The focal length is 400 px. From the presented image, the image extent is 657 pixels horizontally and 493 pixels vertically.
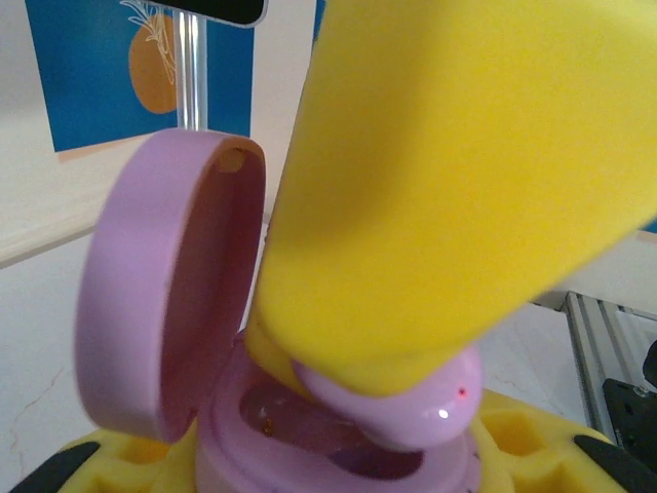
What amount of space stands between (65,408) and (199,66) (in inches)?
24.31

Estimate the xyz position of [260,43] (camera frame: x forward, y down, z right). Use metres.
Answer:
(0.698, -0.349, -0.120)

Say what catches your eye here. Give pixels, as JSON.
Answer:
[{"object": "lid", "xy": [169, 289]}, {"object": "purple charging case", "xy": [339, 456]}, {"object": "purple earbud", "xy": [416, 406]}]

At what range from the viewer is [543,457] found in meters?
0.061

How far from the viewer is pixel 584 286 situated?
64.1 centimetres

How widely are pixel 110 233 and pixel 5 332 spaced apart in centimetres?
49.5

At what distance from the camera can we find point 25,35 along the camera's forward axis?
0.497 metres

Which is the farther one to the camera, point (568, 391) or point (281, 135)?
point (281, 135)

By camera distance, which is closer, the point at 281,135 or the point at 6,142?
the point at 6,142

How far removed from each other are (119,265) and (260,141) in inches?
29.78

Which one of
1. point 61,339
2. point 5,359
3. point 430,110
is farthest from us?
point 61,339

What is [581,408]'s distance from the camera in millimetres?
426

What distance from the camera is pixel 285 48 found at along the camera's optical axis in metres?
0.683

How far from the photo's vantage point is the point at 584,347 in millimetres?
520

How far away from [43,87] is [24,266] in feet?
0.783

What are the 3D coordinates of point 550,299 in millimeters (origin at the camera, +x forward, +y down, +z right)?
(664, 91, 367)

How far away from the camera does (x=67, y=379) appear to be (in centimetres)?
37.7

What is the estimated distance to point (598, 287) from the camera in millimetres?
632
